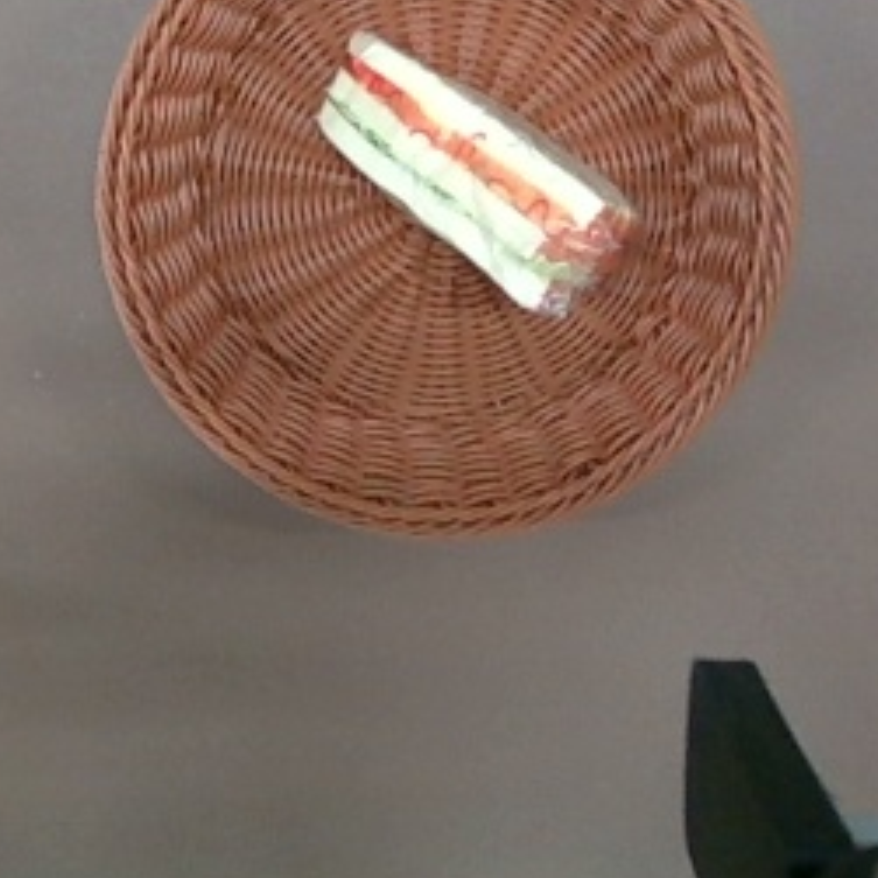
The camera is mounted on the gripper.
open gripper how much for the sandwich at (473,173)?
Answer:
approximately 5.2 cm
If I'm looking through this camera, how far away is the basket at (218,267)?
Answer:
approximately 61.9 cm
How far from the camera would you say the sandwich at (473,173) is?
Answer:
approximately 52.7 cm
